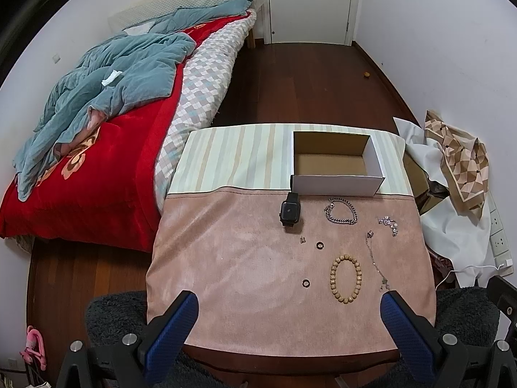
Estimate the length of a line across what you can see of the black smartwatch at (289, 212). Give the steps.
Physical size ≈ 6.5 cm
Edges: (288, 226), (292, 192)
Size in the image = √((292 - 288)² + (226 - 192)²) = 34 px
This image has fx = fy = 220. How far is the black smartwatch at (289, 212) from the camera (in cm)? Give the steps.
Distance = focal length × physical size / size in the image = 220 × 6.5 / 34 = 42.1 cm
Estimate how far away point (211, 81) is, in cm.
64.2
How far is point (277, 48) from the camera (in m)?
1.68
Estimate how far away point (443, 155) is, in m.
0.79
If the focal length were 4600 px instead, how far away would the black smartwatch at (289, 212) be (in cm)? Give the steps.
Distance = focal length × physical size / size in the image = 4600 × 6.5 / 34 = 879.4 cm
